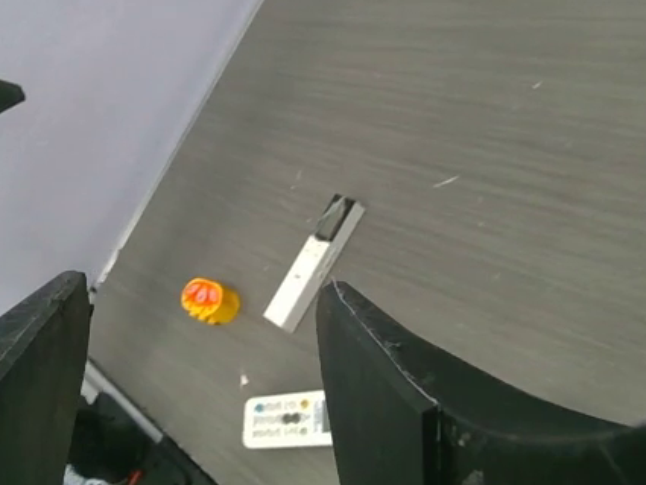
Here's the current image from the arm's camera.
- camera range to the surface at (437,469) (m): 0.07
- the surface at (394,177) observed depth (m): 0.71
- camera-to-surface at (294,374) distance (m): 0.68
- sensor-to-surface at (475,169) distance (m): 0.66
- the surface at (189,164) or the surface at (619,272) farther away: surface at (189,164)
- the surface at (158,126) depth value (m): 1.01
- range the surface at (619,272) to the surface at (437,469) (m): 0.53
